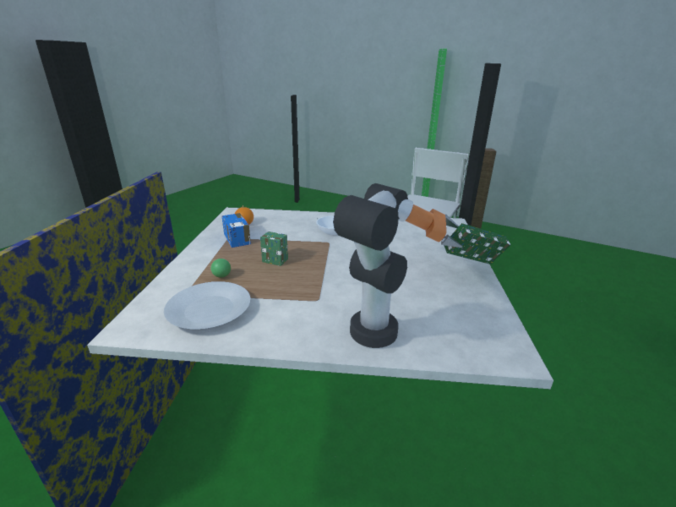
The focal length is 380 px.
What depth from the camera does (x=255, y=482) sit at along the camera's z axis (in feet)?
4.891

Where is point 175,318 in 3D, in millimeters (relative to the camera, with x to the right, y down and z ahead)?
(-393, 158, 921)

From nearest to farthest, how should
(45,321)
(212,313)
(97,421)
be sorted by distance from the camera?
(212,313), (45,321), (97,421)

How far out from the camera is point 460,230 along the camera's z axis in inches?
43.06

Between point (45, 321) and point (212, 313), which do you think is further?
point (45, 321)

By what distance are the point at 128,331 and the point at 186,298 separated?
0.156m

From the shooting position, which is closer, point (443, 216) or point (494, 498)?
point (443, 216)

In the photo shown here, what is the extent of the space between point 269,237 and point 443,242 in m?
0.517

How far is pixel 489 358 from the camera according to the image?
839 millimetres

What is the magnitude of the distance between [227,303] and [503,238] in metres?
0.810

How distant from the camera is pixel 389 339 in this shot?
2.814 ft

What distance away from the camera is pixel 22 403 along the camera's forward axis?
1.011m

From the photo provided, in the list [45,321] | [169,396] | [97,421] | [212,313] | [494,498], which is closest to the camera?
[212,313]

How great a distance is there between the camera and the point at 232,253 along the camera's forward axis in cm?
126.7

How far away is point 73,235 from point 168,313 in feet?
1.607

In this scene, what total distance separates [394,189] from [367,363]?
19.01 inches

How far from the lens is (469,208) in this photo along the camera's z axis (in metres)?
2.797

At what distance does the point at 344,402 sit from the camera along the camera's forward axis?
1842mm

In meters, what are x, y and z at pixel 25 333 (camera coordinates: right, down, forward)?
(-0.826, 0.211, 1.009)

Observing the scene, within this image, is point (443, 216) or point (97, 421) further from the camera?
point (97, 421)

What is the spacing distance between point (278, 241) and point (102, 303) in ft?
2.206

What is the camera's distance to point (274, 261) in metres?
1.193

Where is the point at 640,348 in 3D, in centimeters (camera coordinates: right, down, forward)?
(176.7, 55.4, 222.6)
